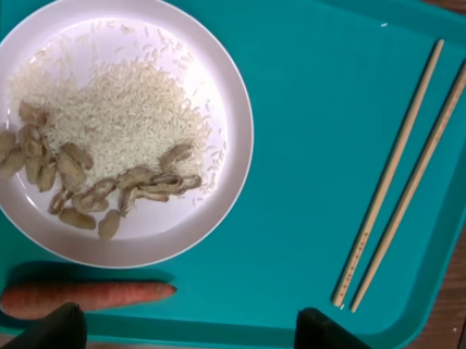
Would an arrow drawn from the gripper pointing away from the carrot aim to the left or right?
right
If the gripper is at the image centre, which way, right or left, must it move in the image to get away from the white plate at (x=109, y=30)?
right
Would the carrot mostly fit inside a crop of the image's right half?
no
